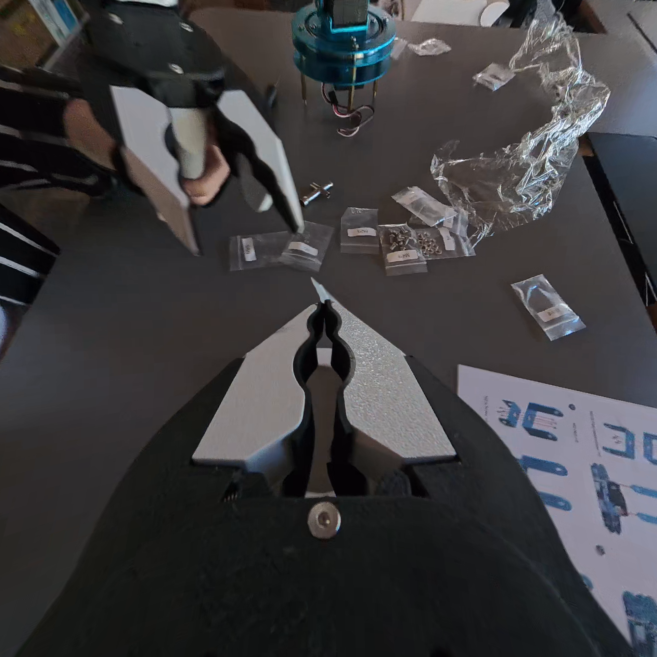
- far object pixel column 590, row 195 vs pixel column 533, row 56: Pixel column 533, row 56
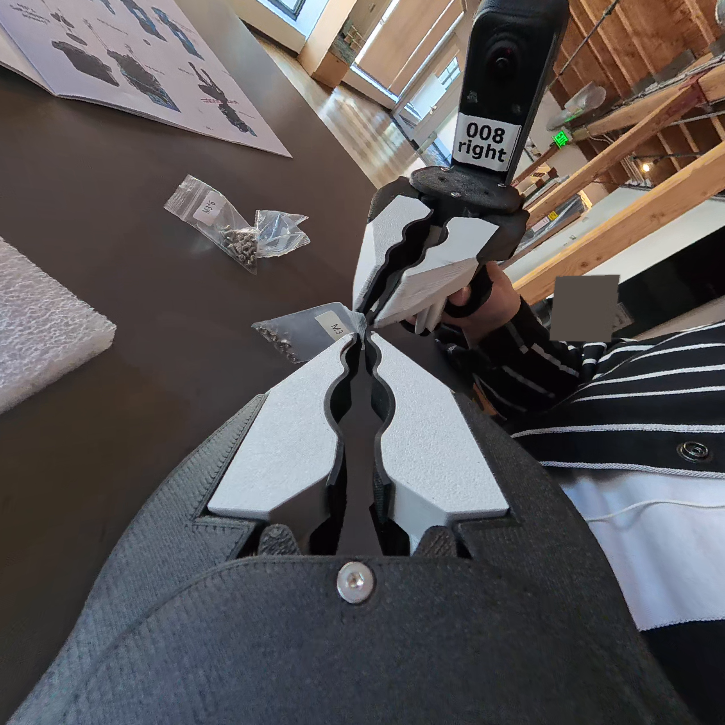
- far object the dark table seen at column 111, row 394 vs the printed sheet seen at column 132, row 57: The printed sheet
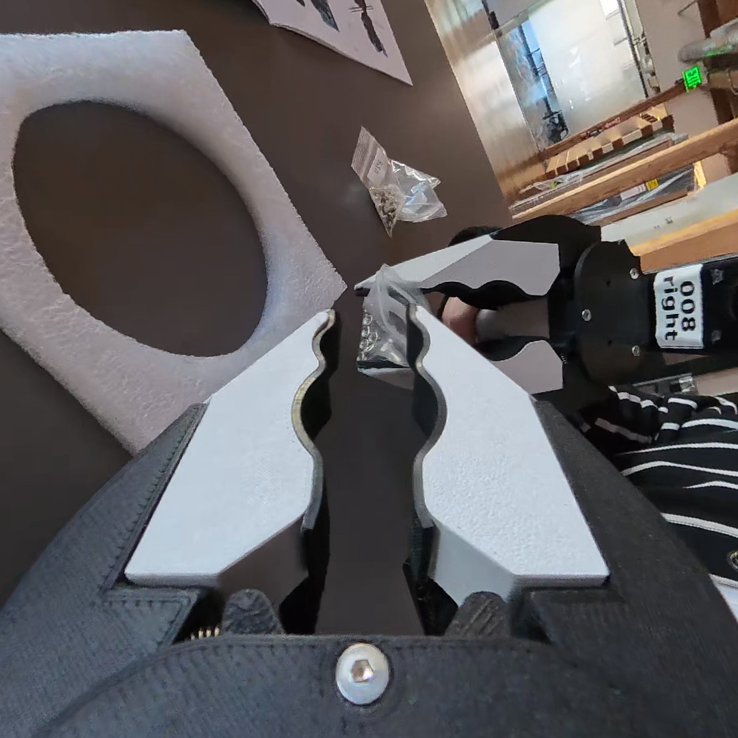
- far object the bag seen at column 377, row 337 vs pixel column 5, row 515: The bag seen at column 377, row 337
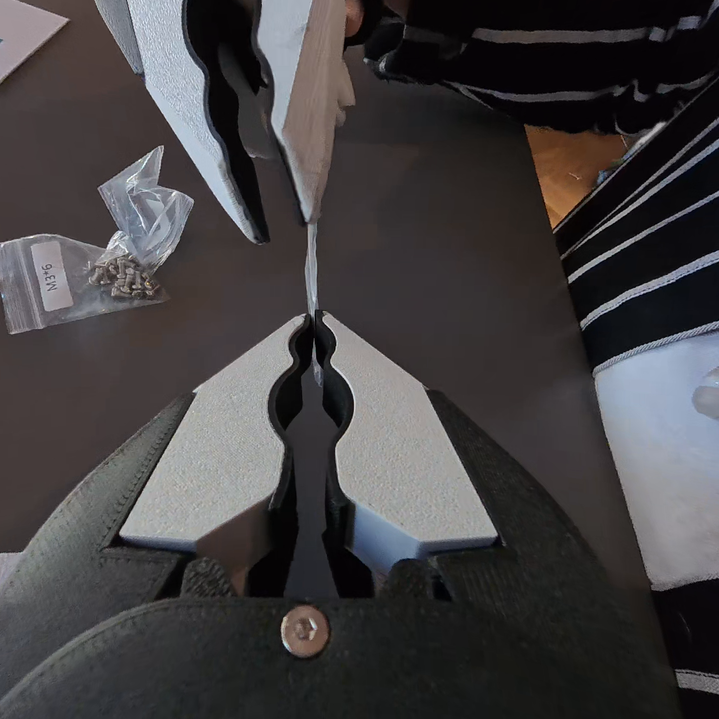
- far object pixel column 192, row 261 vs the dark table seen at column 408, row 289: The dark table seen at column 408, row 289
